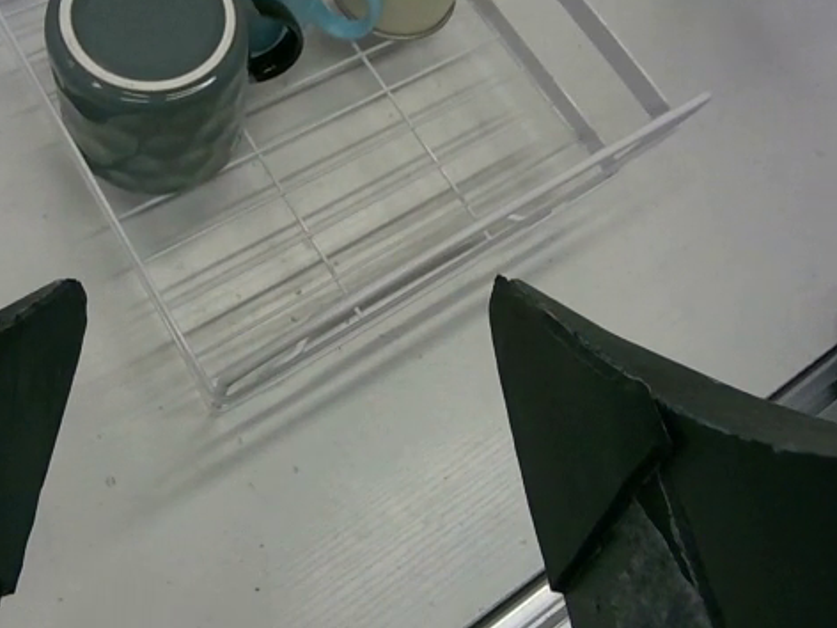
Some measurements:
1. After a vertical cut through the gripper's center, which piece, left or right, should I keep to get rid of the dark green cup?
right
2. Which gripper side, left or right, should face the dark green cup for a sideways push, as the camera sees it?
left
